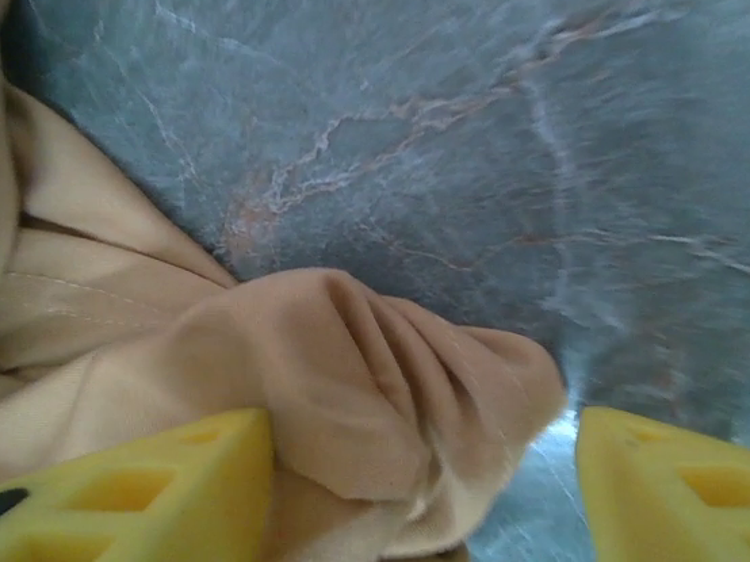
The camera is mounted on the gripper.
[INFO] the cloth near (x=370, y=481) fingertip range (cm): 1.3
